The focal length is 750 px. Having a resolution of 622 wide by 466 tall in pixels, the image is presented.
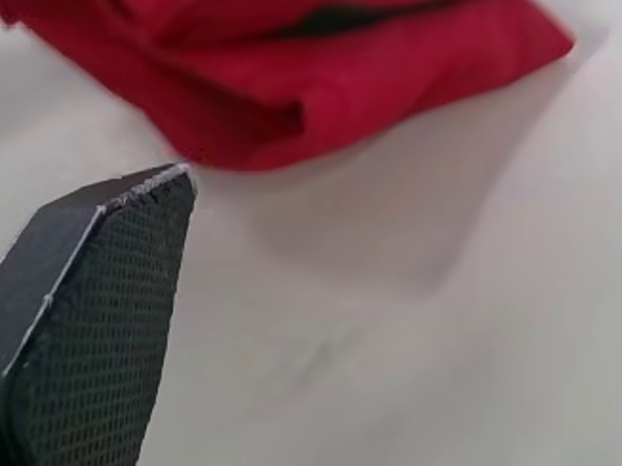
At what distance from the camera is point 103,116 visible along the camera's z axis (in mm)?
297

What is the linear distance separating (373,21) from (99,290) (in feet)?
0.675

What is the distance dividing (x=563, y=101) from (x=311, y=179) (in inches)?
4.10

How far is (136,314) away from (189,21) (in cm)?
16.6

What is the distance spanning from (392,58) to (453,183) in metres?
0.048

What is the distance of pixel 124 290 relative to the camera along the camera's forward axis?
7.9 cm

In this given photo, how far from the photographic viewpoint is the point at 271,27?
242 mm

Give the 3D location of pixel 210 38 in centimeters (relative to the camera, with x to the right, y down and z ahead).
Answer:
(-3.2, -6.3, 23.7)

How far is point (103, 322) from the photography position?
2.91 inches

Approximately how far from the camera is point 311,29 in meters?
0.248

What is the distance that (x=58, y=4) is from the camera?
26.9 centimetres

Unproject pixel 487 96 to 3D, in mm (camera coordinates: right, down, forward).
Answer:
(70, -54, 285)

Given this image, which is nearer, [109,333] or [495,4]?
[109,333]

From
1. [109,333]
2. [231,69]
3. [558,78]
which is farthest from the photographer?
[558,78]

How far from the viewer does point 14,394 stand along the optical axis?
0.200ft

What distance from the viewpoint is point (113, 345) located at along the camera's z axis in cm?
7.6

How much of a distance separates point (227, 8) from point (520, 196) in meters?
0.114

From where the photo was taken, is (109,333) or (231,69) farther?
(231,69)

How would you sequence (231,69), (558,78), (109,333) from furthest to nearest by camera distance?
(558,78) > (231,69) > (109,333)

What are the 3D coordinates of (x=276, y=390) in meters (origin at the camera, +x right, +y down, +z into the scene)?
(-0.009, 0.041, 0.202)

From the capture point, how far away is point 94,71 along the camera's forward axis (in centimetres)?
26.0
